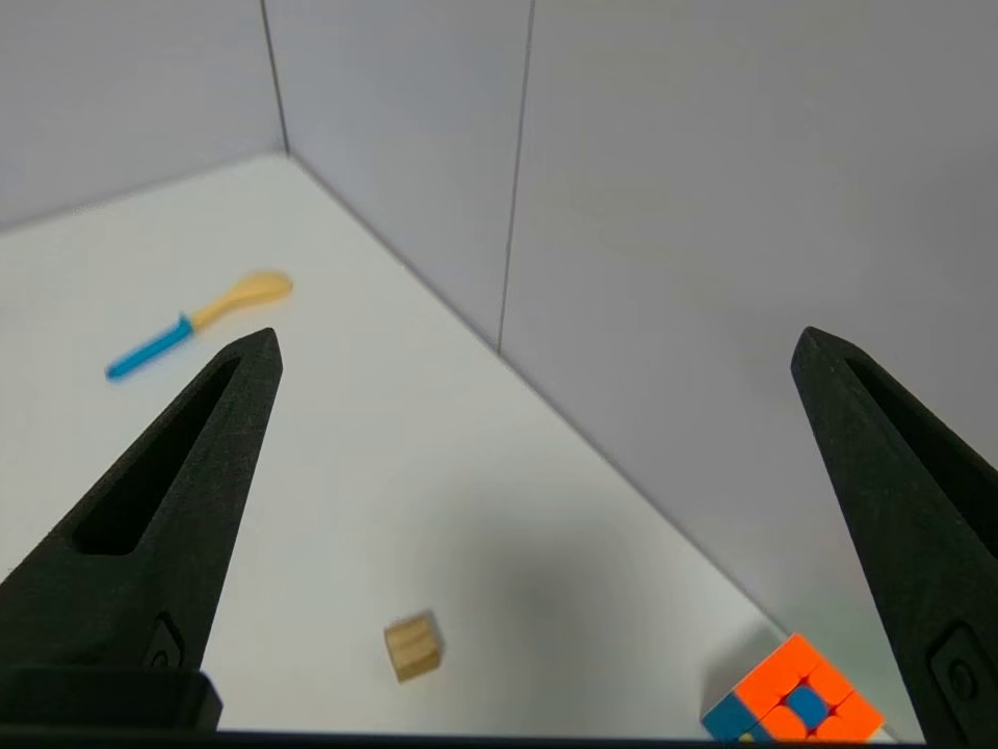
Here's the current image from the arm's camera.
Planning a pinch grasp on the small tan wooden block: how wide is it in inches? ~1.3 inches
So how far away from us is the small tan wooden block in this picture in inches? ~16.3 inches
